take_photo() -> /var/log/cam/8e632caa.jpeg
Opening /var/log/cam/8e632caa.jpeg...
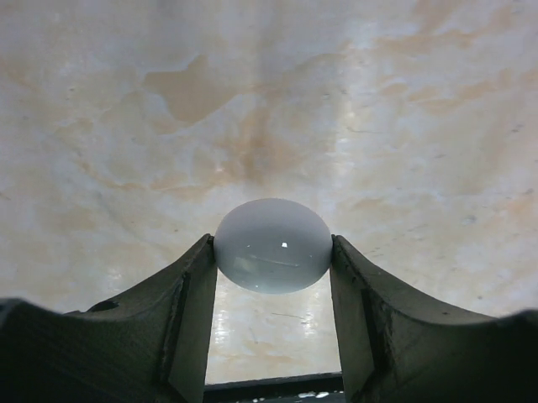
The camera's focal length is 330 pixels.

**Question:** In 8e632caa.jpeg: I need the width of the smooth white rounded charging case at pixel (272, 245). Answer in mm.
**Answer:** 48 millimeters

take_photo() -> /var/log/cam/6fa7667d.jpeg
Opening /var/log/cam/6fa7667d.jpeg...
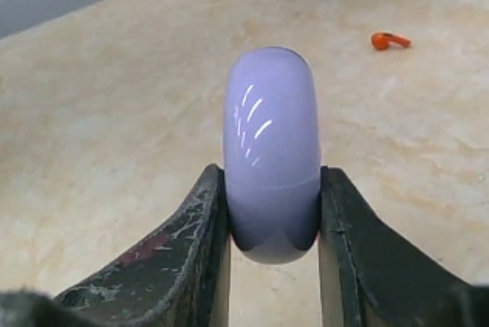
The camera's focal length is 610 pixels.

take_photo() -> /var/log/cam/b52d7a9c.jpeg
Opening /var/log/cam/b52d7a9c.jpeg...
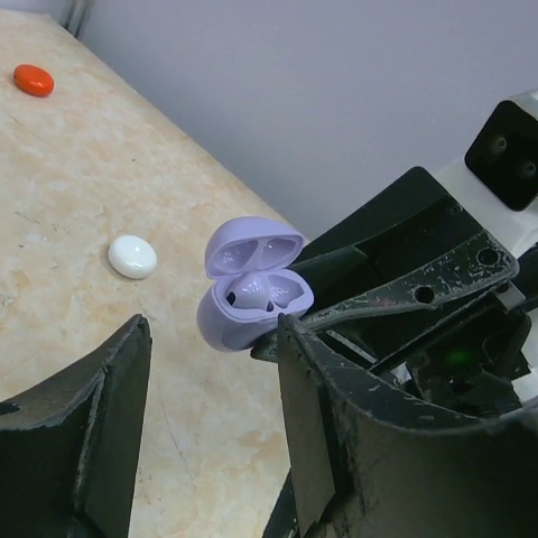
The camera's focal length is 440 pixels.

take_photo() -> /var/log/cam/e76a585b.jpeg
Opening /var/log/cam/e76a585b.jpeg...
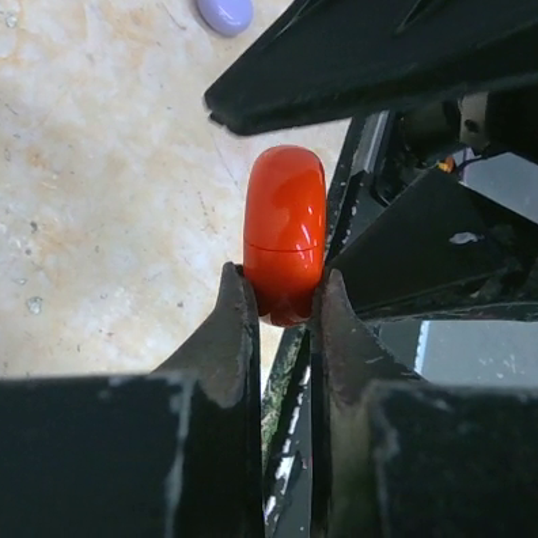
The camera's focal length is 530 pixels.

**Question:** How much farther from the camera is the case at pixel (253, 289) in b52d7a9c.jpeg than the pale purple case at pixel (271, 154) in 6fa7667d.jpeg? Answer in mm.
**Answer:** 38 millimeters

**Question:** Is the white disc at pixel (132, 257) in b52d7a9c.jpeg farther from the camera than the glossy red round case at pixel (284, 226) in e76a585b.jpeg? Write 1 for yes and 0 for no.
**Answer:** 1

